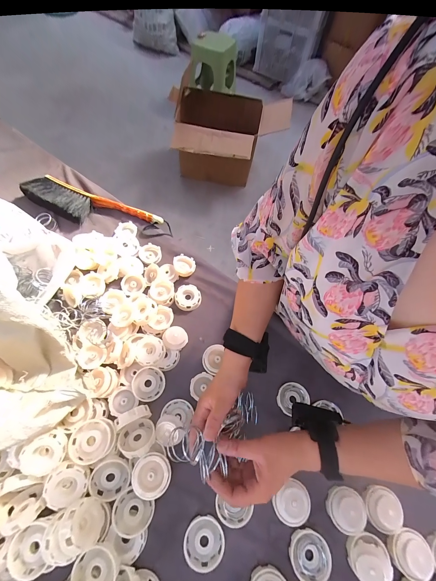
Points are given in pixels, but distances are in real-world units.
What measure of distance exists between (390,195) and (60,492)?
0.558 metres

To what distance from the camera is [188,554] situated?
0.370 meters

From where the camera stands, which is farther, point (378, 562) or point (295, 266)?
point (378, 562)

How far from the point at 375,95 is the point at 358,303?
0.538 ft

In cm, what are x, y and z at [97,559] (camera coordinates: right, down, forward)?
(-17.1, 38.2, 34.3)

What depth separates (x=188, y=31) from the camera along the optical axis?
887 millimetres

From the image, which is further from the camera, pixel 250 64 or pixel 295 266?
pixel 250 64

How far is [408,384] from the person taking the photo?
0.240 metres

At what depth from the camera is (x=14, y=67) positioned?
3.515 feet

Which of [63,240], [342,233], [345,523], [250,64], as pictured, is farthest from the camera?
[250,64]

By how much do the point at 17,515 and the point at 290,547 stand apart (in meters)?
0.414

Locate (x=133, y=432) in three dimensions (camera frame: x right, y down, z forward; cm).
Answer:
(-14.8, 25.0, 42.6)

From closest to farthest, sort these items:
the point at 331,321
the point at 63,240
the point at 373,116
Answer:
the point at 373,116 → the point at 331,321 → the point at 63,240

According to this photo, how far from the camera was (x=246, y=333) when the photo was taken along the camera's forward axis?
1.160ft

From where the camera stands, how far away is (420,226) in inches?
6.72

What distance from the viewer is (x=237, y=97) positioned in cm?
78.8

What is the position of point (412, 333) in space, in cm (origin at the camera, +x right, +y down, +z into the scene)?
(18.1, 3.9, 22.4)

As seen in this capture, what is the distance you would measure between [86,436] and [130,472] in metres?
0.095

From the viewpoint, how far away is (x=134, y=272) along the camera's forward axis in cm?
55.1

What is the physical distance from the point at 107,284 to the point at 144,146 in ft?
2.789

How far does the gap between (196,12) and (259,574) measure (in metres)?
1.390

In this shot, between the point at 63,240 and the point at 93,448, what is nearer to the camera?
the point at 93,448

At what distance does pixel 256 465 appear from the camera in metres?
0.293
